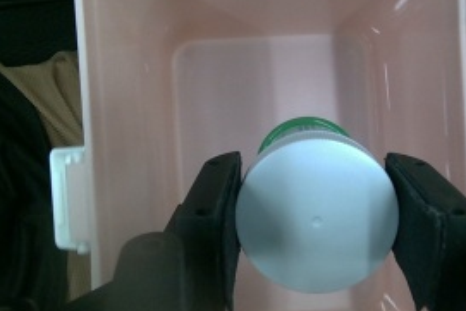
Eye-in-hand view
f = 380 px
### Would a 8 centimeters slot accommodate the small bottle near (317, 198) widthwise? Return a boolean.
True

